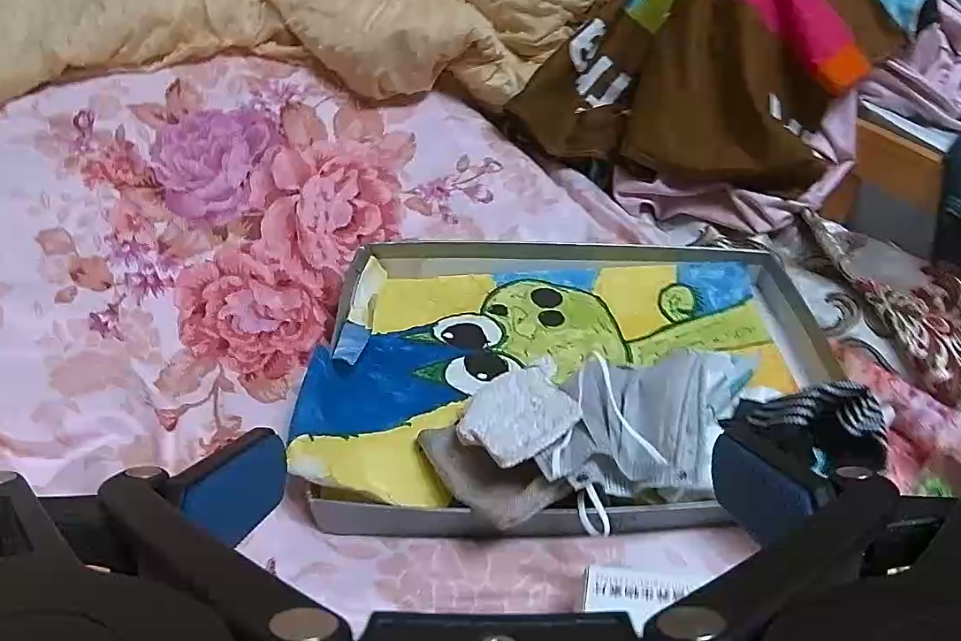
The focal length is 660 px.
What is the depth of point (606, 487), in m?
0.330
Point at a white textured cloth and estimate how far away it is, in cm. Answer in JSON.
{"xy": [514, 414], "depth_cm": 36.7}
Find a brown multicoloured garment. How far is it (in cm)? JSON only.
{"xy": [740, 38], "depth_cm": 57.1}
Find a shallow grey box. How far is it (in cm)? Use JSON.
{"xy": [563, 252], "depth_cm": 54.8}
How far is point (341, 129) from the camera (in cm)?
61.8
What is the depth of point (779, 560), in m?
0.071
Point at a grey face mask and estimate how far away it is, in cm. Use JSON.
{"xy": [647, 418], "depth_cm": 34.1}
